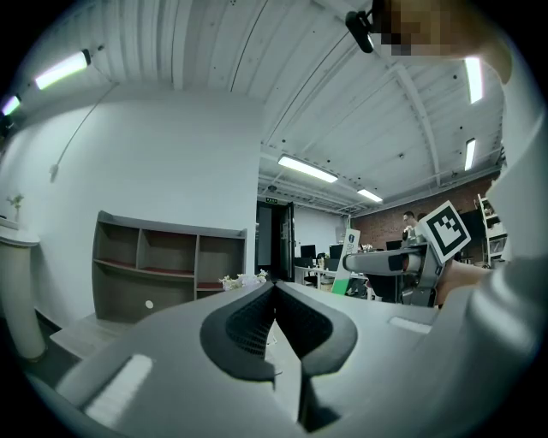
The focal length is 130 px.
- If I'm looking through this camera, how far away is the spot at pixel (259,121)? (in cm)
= 115.2
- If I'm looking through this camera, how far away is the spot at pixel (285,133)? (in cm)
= 175.5
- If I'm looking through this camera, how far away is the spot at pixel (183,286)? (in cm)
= 59.3
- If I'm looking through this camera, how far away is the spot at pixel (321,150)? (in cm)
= 207.1
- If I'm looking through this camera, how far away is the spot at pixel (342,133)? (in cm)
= 164.1
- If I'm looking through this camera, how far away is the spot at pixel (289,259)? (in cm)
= 340.4
